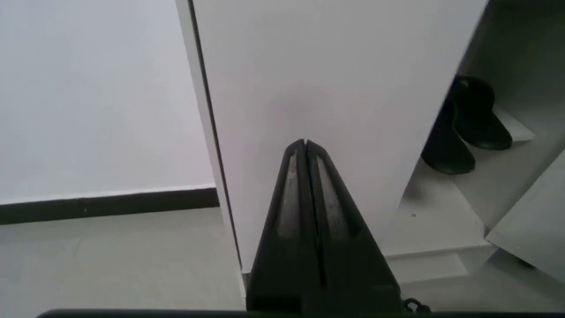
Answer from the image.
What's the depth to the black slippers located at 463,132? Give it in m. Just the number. 0.411
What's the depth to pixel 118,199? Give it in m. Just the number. 0.670
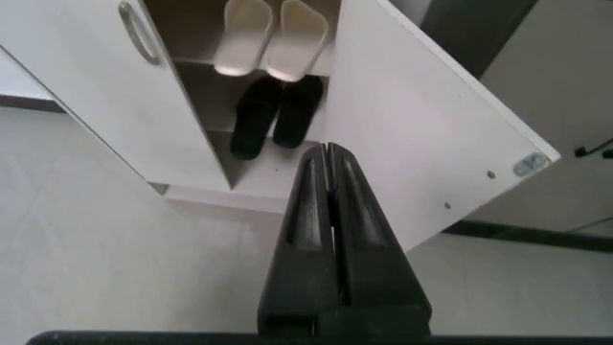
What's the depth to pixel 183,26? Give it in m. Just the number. 0.600
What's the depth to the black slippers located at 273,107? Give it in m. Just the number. 0.726
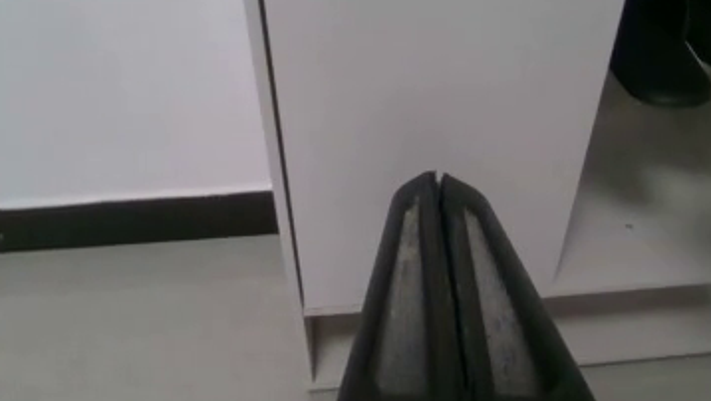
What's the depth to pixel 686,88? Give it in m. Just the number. 0.466
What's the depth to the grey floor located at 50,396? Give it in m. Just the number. 0.689
